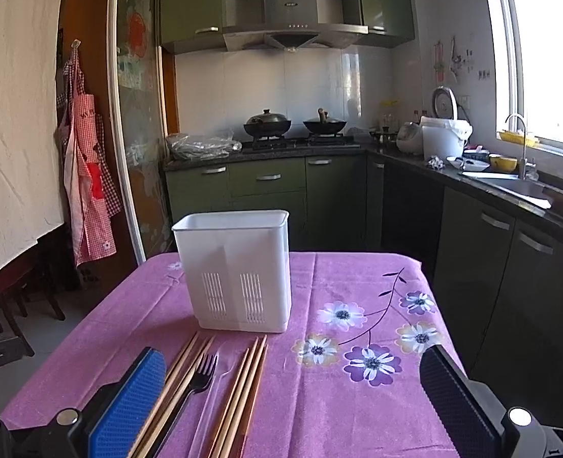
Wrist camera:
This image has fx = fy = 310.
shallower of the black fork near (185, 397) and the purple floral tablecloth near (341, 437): The purple floral tablecloth.
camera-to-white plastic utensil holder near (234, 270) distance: 384 mm.
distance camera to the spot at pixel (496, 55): 1193 mm.
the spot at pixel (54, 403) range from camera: 279 mm.
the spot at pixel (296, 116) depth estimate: 2318 mm.
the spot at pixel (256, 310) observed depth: 404 mm.
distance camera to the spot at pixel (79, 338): 413 mm.
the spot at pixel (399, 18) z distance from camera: 1756 mm.
